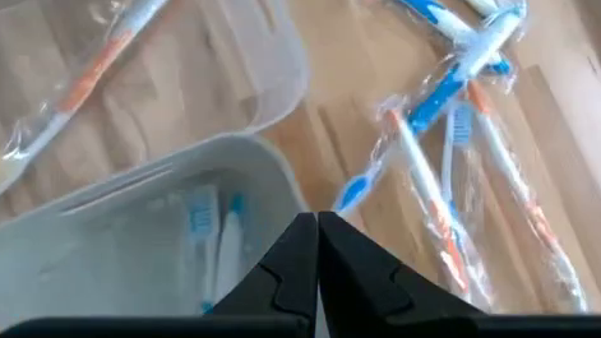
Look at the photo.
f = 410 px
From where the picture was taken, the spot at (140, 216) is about 23.2cm away.
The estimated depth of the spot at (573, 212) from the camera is 28.7cm.
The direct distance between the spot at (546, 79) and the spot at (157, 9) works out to 26.2cm.
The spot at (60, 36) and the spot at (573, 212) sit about 34.6cm from each other.
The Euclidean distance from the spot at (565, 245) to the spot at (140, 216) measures 27.2cm.
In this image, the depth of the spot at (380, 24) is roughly 26.9cm.
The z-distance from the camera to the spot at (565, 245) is 28.1cm.
